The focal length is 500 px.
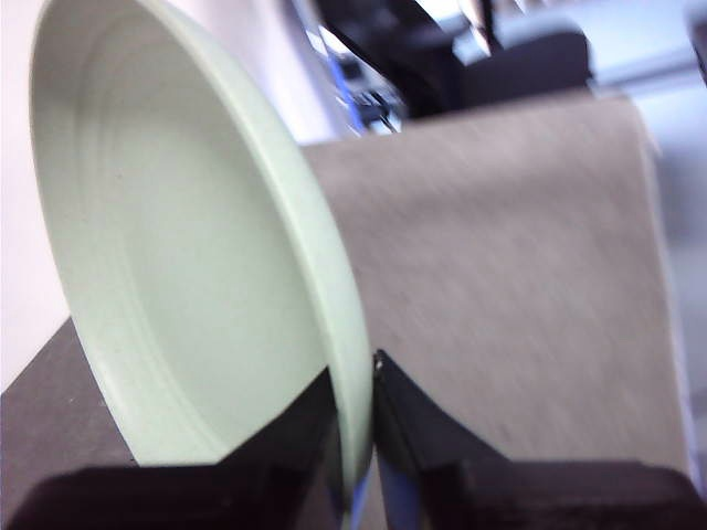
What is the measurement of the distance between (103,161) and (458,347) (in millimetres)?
370

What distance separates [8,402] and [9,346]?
0.255 ft

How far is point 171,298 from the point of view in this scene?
0.202m

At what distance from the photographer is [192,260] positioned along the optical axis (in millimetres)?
188

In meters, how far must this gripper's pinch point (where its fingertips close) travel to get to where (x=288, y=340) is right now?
0.039

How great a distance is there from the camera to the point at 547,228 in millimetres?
566

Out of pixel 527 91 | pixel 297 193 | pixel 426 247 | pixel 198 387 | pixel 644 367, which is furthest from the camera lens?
pixel 527 91

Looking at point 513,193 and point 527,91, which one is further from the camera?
point 527,91

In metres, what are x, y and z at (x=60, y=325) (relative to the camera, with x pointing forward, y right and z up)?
(0.755, -0.452, -0.089)

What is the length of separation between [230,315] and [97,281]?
7.3cm

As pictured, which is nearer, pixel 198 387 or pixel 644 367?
pixel 198 387

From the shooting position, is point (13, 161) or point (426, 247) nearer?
point (426, 247)

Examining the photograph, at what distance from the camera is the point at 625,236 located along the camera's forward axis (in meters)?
0.520

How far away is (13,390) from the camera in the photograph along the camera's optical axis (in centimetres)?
67.8

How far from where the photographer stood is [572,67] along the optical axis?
1.342 m

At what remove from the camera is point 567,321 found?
1.542ft

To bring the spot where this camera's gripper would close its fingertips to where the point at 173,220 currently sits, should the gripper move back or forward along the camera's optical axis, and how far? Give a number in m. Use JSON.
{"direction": "forward", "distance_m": 0.054}

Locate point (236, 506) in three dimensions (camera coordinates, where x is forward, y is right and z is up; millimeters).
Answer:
(53, -13, -25)

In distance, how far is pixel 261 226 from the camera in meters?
0.159

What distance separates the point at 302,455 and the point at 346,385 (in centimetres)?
2.2

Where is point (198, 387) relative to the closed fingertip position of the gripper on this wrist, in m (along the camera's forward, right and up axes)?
(0.071, -0.066, -0.022)

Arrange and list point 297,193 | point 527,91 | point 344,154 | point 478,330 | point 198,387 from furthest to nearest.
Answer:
point 527,91
point 344,154
point 478,330
point 198,387
point 297,193

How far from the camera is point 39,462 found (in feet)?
1.846

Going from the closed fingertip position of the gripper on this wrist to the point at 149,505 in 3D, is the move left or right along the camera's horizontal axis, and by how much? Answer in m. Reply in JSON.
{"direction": "left", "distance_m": 0.022}

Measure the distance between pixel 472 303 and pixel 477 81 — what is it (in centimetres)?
100.4

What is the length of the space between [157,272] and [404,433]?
0.149m

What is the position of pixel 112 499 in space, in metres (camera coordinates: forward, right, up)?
(0.053, -0.026, -0.025)
